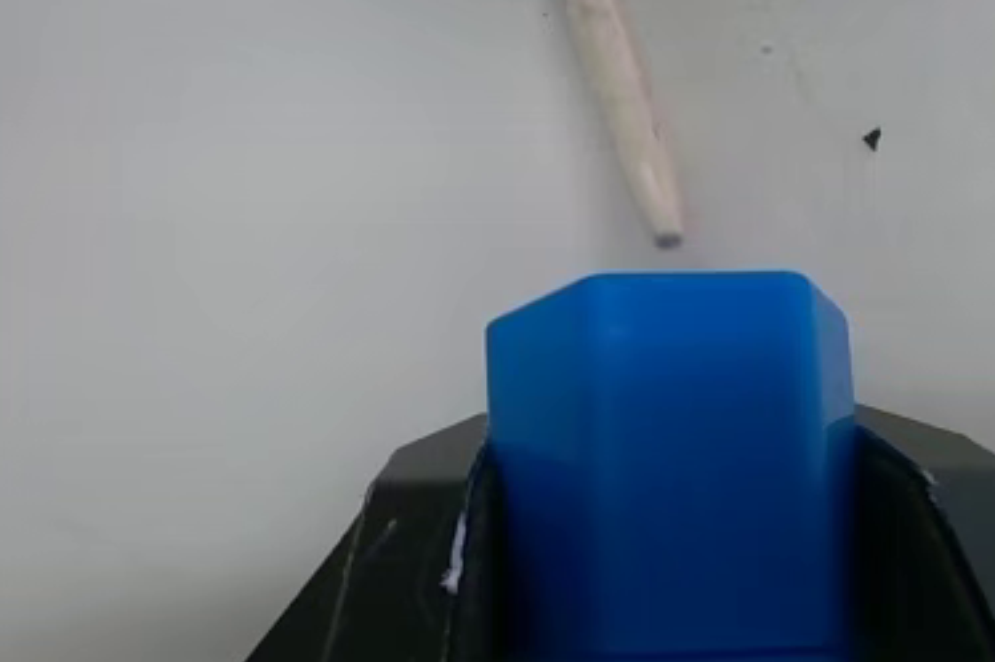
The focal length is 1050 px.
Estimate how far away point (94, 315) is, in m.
0.10
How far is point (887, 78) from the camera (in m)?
0.12
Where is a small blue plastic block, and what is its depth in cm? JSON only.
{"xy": [674, 466], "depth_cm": 7.7}
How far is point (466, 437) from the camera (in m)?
0.09
